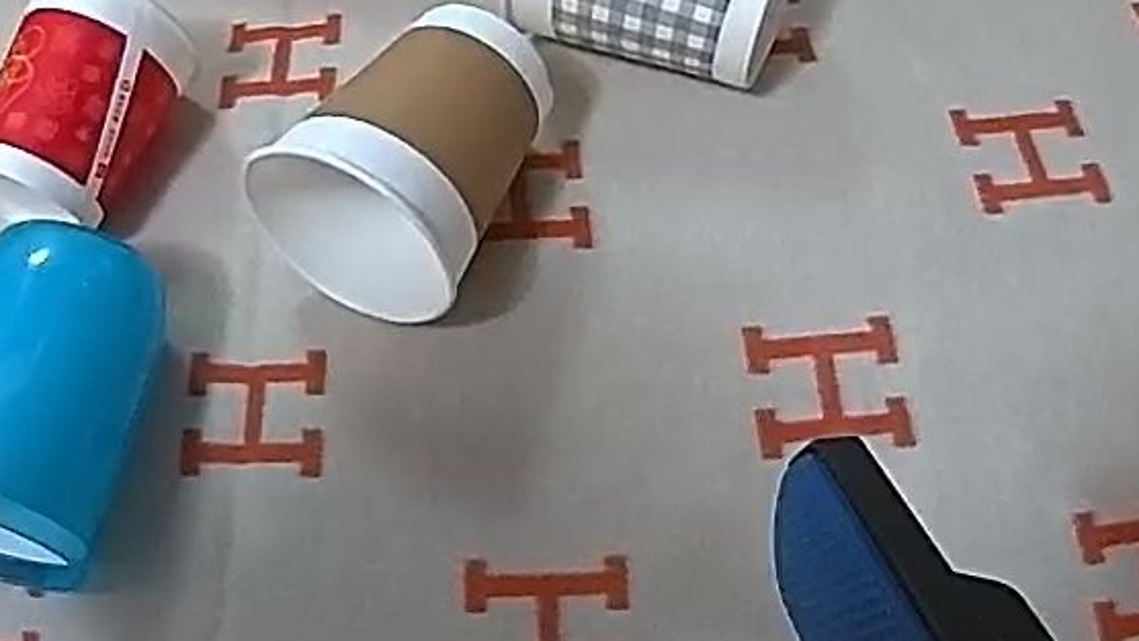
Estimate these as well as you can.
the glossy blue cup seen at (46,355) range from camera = 35.9 centimetres
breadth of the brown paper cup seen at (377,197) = 6.4 centimetres
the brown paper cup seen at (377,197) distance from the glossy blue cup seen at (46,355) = 11.0 centimetres
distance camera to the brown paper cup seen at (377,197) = 37.7 centimetres
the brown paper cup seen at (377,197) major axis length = 10.4 centimetres
